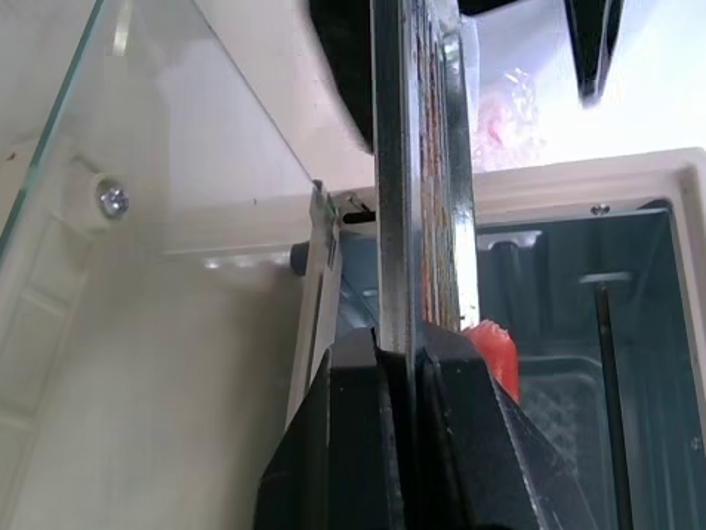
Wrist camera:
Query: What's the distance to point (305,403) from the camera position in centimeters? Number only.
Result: 7
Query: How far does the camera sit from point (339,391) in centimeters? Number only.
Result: 7
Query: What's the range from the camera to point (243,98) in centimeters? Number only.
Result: 31
